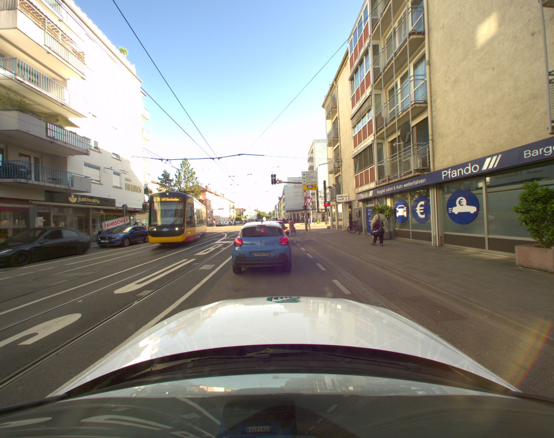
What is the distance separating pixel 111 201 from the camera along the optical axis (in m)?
19.3

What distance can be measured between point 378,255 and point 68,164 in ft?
70.3

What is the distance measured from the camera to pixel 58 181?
15162 millimetres

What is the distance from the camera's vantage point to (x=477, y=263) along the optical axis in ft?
17.8

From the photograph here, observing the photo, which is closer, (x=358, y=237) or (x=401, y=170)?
(x=401, y=170)

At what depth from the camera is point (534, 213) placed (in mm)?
4783

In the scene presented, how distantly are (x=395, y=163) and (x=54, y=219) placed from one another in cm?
2244

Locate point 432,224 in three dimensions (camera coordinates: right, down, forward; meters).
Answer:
(6.13, 0.29, 8.37)

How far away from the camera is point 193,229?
13748 mm

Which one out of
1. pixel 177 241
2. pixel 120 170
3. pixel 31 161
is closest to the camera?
pixel 177 241

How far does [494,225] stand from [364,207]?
850 cm

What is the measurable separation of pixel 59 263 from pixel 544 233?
1639 cm

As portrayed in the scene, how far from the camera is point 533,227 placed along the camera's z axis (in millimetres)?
4578

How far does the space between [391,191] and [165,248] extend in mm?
12999

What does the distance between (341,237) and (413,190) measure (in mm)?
4852

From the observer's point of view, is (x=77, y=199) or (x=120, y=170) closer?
(x=77, y=199)

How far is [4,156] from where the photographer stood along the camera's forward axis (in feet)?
42.1

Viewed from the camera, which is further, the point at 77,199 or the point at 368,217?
the point at 77,199

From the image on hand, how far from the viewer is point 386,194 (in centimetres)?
1183

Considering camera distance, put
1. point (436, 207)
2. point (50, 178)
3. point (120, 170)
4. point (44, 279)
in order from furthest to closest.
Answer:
point (120, 170), point (50, 178), point (436, 207), point (44, 279)

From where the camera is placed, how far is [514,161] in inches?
203

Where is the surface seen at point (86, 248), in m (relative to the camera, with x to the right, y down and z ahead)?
(-11.62, 1.78, 12.37)

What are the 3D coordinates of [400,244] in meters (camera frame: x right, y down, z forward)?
(5.25, 1.17, 9.12)
